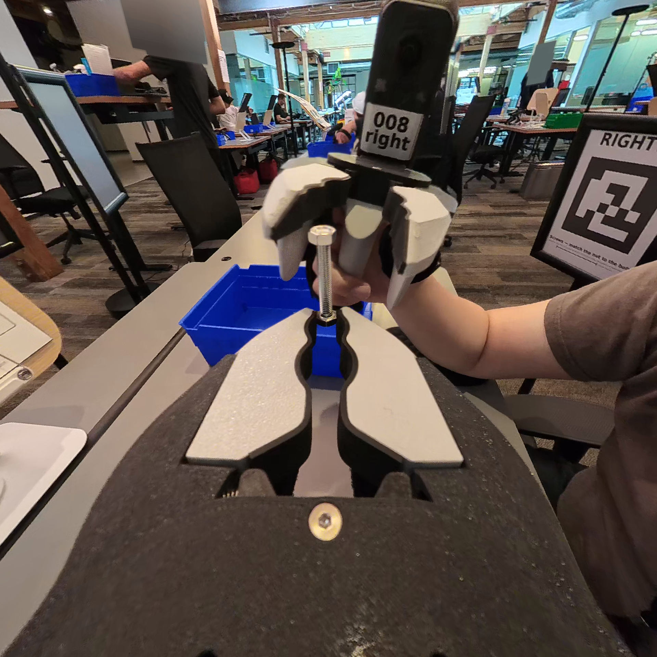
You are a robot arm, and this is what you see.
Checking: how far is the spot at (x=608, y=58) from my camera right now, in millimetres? 4244 mm
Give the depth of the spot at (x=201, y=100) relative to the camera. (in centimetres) 225.7 cm
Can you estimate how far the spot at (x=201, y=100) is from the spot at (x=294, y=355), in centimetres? 304.2 cm
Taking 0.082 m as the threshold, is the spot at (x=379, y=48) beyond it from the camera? yes
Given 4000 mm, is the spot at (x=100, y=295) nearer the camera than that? yes
